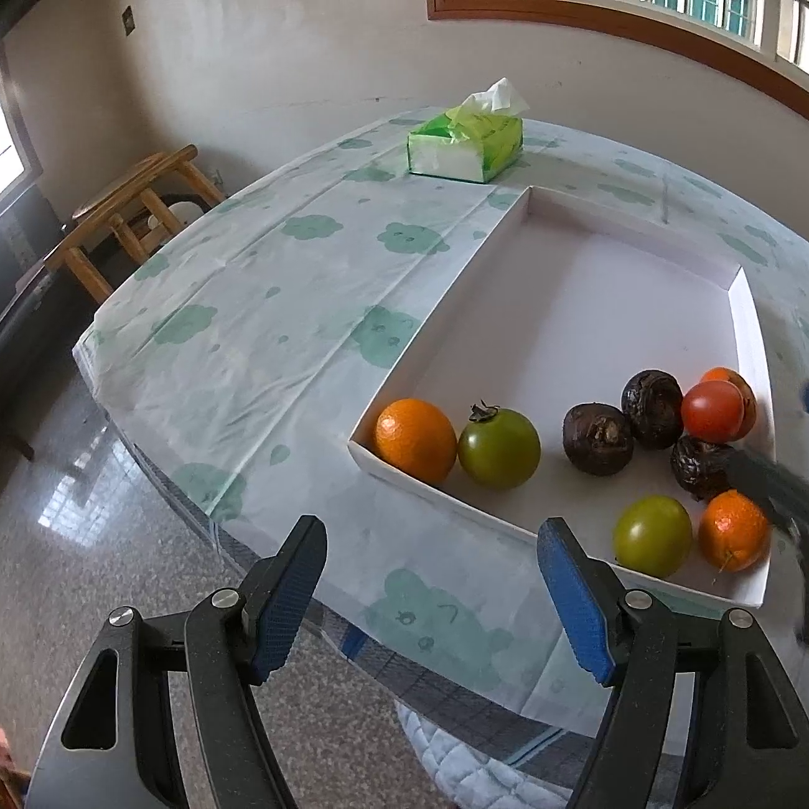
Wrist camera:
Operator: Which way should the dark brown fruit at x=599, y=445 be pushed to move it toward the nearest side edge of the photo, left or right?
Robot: right
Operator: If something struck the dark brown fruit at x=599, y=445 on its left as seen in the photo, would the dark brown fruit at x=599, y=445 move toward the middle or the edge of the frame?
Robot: the edge
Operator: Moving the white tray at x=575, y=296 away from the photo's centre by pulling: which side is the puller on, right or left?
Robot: right
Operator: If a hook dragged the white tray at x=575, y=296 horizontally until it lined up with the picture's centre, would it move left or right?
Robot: left
